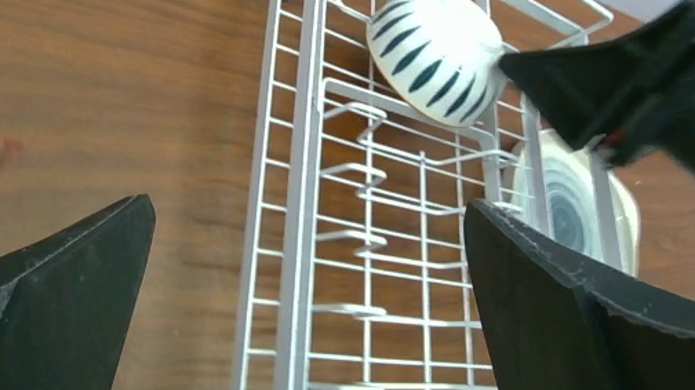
Prompt: What's the forward offset of the white bowl seen at (x=435, y=44) from the fingertips along the tool axis, in metres? Digits only.
Response: 0.187

Prompt: Figure out whether the dish rack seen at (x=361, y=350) lies left or right of the hand.
Response: right

Prompt: How far in front of the end effector tip, along its axis, is the dish rack, in metres? Digits only.
Response: 0.045

Prompt: How far is the white bowl seen at (x=435, y=44) displaced sideways from the gripper fingers, in metres?
Response: right: 0.073

